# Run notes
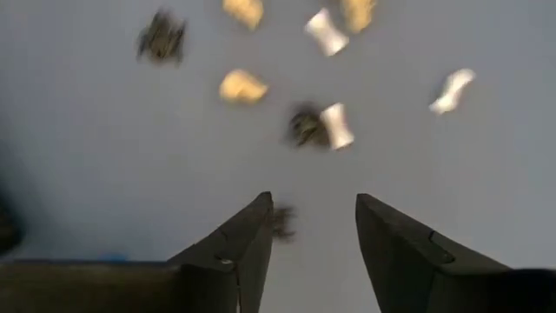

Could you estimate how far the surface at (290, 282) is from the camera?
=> From where the picture was taken, the surface at (290, 282) is about 18.2 cm away.
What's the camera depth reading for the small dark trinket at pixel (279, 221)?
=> Seen from the camera, the small dark trinket at pixel (279, 221) lies at a depth of 17.8 cm.
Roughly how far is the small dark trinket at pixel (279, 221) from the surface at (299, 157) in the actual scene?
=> A string stretched from the small dark trinket at pixel (279, 221) to the surface at (299, 157) would measure 4.2 cm.
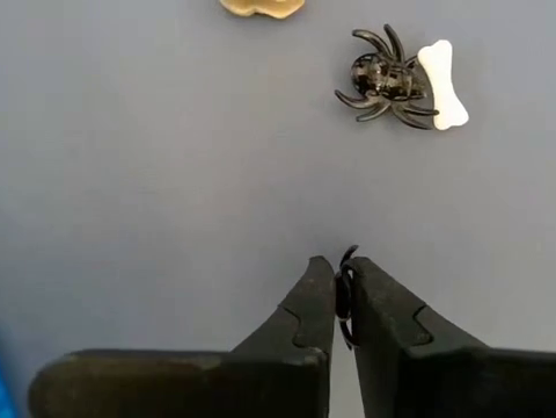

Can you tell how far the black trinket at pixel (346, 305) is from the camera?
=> The depth of the black trinket at pixel (346, 305) is 8.7 cm.
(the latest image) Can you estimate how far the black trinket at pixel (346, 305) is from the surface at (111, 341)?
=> Between the surface at (111, 341) and the black trinket at pixel (346, 305), the distance is 7.9 cm.
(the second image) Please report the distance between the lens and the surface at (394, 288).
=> The surface at (394, 288) has a depth from the camera of 8.1 cm.
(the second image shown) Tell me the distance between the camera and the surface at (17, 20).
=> The camera's distance to the surface at (17, 20) comes out to 11.1 cm.
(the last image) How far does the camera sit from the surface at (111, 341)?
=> The surface at (111, 341) appears at a camera distance of 12.0 cm.
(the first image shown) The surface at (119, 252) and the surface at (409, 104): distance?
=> The straight-line distance between the surface at (119, 252) and the surface at (409, 104) is 20.5 cm.
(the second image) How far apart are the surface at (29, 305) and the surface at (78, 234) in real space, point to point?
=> From the surface at (29, 305) to the surface at (78, 234) it is 2.7 cm.
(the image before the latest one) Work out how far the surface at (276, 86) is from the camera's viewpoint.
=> The surface at (276, 86) sits 17.1 cm from the camera.
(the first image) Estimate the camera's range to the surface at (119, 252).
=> The distance from the camera to the surface at (119, 252) is 17.7 cm.
